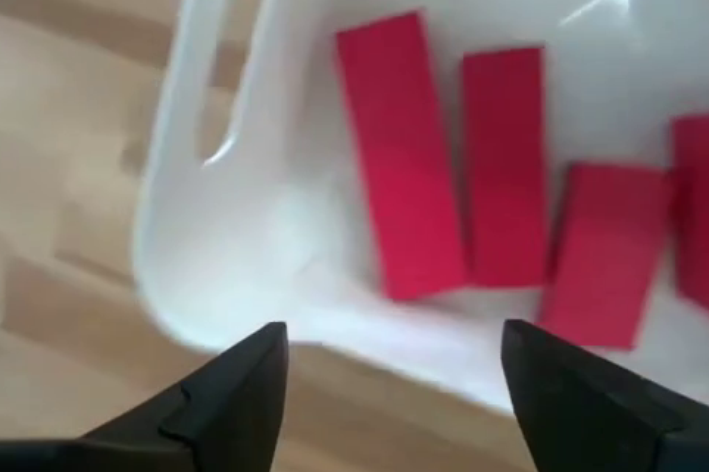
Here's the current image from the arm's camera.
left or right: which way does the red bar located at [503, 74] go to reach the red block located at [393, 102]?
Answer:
left
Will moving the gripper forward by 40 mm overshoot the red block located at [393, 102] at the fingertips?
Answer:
no
